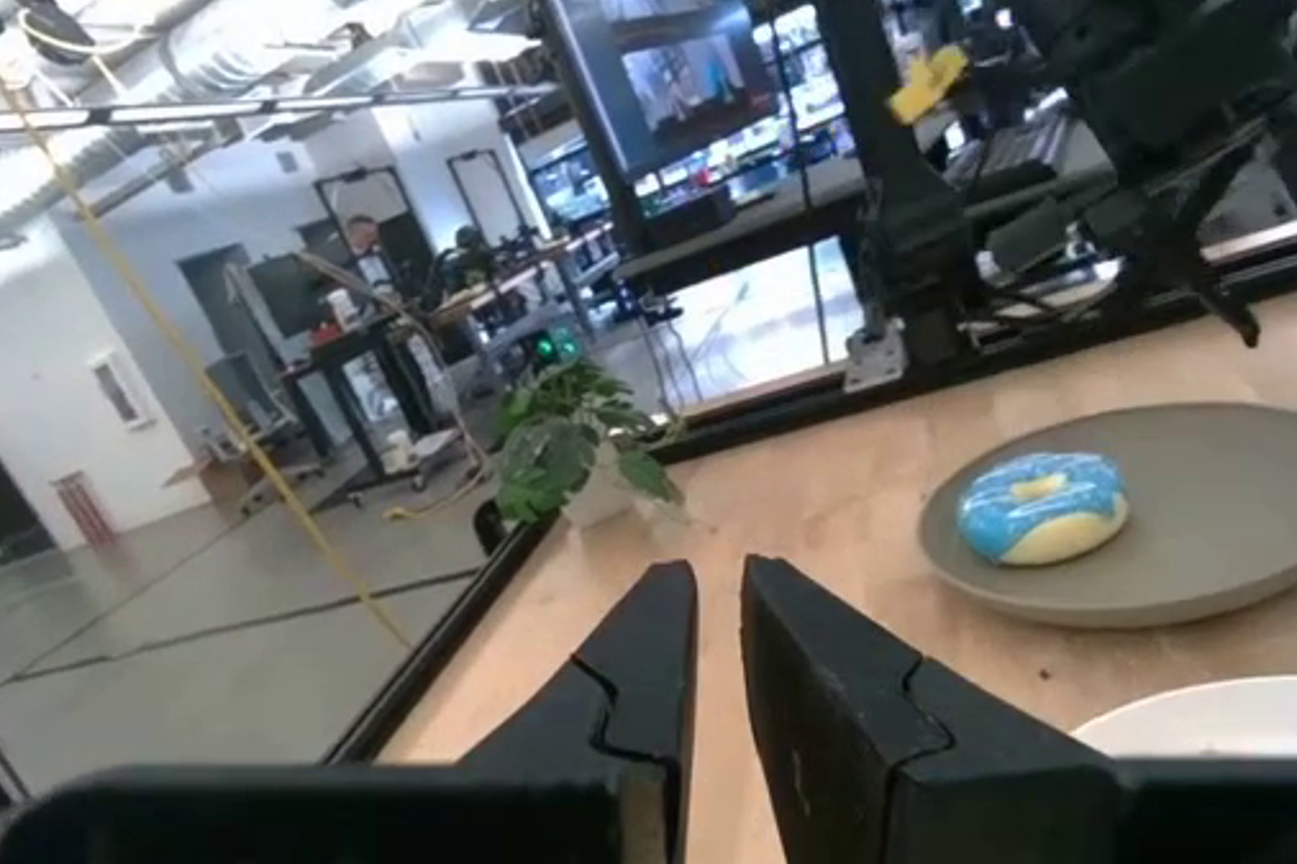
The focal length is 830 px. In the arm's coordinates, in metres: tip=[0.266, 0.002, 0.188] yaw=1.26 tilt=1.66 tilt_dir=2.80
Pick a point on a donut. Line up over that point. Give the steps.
Donut: pixel (1044, 503)
Spot straight below the gripper: below the picture
Error right in the picture ≈ 0.147 m
Error up in the picture ≈ 0.284 m
Picture right, in the arm's axes = (cos(yaw), sin(yaw)) = (cos(1.26), sin(1.26)) = (0.306, 0.952)
Picture up, in the arm's axes = (-sin(yaw), cos(yaw)) = (-0.952, 0.306)
Move = error right · picture right + error up · picture up = 0.147 · (0.306, 0.952) + 0.284 · (-0.952, 0.306) = (-0.225, 0.227) m
Goal = tip + move = (0.266, 0.002) + (-0.225, 0.227) = (0.041, 0.229) m
Length of the move = √((-0.225)² + 0.227²) = 0.320 m
Lined up before the move (within 0.02 m)? 0.320 ≥ 0.02, so no
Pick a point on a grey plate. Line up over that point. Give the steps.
Grey plate: pixel (1254, 485)
Spot straight below the gripper: below the picture
Error right in the picture ≈ 0.241 m
Error up in the picture ≈ 0.274 m
Picture right, in the arm's axes = (cos(yaw), sin(yaw)) = (cos(1.26), sin(1.26)) = (0.306, 0.952)
Picture up, in the arm's axes = (-sin(yaw), cos(yaw)) = (-0.952, 0.306)
Move = error right · picture right + error up · picture up = 0.241 · (0.306, 0.952) + 0.274 · (-0.952, 0.306) = (-0.187, 0.313) m
Goal = tip + move = (0.266, 0.002) + (-0.187, 0.313) = (0.079, 0.315) m
Length of the move = √((-0.187)² + 0.313²) = 0.365 m
Lined up before the move (within 0.02 m)? 0.365 ≥ 0.02, so no
